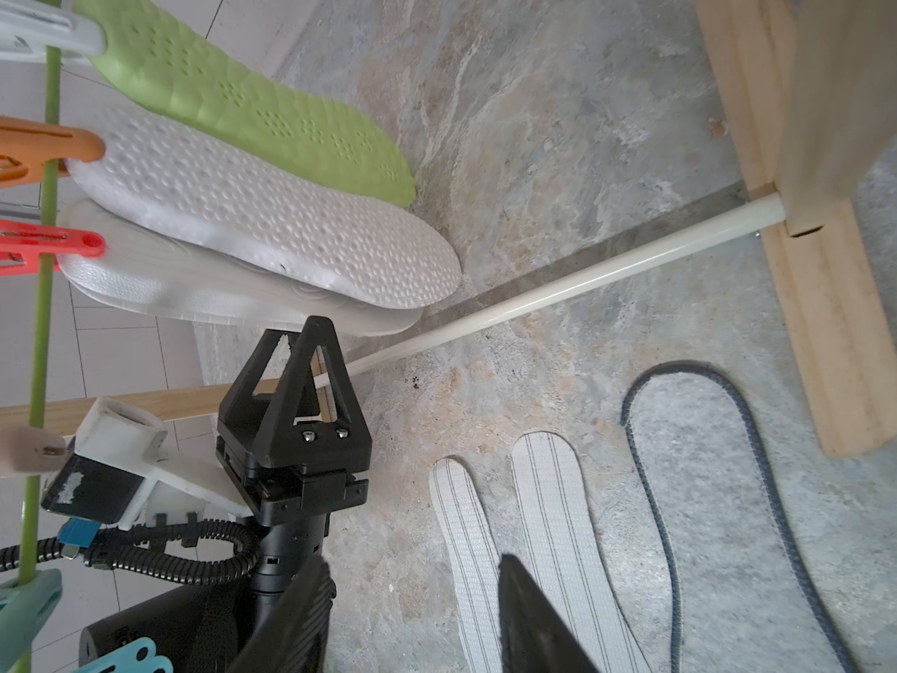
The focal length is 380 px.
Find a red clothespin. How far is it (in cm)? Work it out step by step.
Position in the image: (0, 246)
Opposite edges: (8, 275), (16, 222)
Size in the image = sqrt((16 - 8)**2 + (275 - 222)**2) = 54 px
Actual size ~ 2.1 cm
Distance from the camera = focal length * actual size / size in the image = 380 * 2.1 / 54 = 14.8 cm
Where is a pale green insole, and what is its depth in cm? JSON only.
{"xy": [160, 64], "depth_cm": 18.8}
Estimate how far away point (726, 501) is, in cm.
21.5
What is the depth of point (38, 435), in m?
0.145
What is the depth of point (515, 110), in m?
0.277
